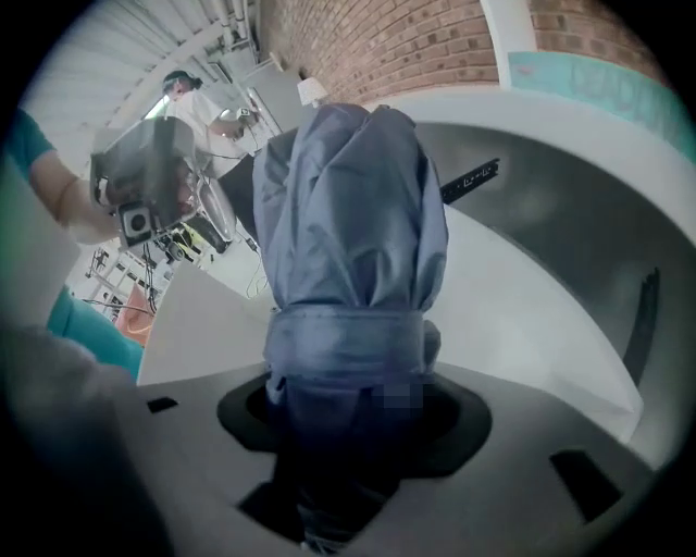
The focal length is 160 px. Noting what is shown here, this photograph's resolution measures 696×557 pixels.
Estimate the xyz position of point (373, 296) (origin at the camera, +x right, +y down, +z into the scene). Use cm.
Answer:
(1.1, 0.9, 7.6)

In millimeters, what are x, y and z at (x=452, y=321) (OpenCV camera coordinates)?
(120, 52, 172)

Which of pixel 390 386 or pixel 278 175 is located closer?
pixel 390 386

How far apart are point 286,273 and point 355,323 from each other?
4.3 centimetres

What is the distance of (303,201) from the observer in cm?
7.8

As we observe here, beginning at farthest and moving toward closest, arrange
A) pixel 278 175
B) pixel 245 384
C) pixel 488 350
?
pixel 488 350
pixel 278 175
pixel 245 384

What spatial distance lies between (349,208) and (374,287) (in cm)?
4.0

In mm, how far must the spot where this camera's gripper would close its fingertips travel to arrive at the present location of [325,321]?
51

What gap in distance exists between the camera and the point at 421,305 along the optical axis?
0.09 meters

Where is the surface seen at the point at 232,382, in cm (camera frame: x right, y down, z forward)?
(-5.7, 5.1, 6.1)

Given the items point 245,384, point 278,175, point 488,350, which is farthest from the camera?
point 488,350

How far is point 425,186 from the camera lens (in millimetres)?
86

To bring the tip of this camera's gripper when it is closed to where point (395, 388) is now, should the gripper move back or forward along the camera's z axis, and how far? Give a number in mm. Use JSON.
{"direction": "back", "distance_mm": 39}

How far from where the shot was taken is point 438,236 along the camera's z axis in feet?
0.27

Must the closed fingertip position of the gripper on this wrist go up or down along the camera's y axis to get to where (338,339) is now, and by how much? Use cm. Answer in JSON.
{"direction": "up", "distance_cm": 2.7}

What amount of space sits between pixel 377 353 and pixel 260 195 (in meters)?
0.11

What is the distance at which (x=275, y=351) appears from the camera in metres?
0.07

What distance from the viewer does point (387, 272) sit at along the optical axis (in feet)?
0.26

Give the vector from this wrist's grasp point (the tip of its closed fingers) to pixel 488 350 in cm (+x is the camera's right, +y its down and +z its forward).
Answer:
(15.7, 2.7, 3.2)

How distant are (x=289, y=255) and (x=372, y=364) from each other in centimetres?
6.6

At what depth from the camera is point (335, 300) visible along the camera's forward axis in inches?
2.87

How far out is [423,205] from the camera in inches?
3.36

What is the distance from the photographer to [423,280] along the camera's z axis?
85mm

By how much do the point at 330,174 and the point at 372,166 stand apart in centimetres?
2.3

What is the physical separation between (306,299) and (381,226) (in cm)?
5.1

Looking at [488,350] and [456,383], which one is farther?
[488,350]
